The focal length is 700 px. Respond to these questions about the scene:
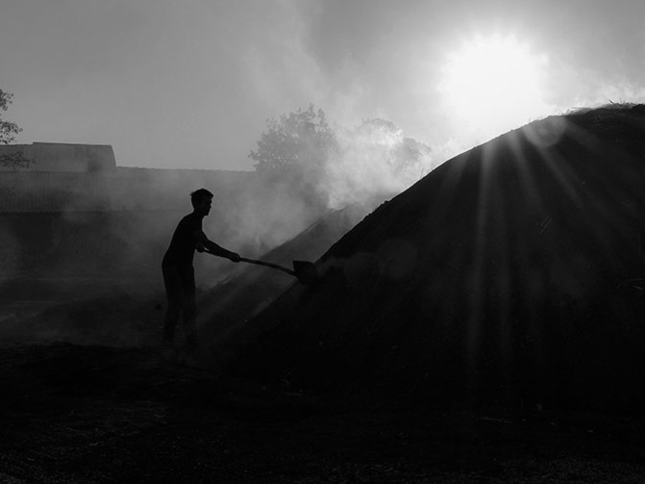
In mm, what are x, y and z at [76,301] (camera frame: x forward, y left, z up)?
(17055, 5774, -1391)

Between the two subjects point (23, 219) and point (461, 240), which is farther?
point (23, 219)

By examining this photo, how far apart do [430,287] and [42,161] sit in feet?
139

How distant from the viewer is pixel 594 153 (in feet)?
25.7

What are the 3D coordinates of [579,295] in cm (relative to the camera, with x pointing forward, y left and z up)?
(642, -238, -50)

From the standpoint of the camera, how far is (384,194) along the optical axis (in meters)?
15.9

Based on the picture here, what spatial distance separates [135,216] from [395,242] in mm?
26608

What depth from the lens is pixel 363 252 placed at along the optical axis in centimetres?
888

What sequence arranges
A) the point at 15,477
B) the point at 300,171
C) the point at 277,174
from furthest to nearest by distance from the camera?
the point at 277,174
the point at 300,171
the point at 15,477

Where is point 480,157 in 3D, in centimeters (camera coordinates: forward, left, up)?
(895, -204, 109)

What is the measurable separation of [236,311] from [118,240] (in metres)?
20.7

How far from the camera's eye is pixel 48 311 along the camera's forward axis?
47.0 feet

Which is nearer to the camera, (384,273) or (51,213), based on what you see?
(384,273)

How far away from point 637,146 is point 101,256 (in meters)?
25.4

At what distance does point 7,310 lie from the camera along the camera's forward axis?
16863 millimetres

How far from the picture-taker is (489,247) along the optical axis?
7.47 metres

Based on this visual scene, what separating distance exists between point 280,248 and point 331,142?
27.2 m

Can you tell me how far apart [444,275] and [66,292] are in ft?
51.2

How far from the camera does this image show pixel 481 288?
710 cm

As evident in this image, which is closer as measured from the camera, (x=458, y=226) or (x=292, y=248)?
(x=458, y=226)

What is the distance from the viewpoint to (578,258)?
266 inches

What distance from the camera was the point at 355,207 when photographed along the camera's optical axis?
52.3 feet

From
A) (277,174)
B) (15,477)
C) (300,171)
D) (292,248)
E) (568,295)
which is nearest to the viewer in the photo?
(15,477)
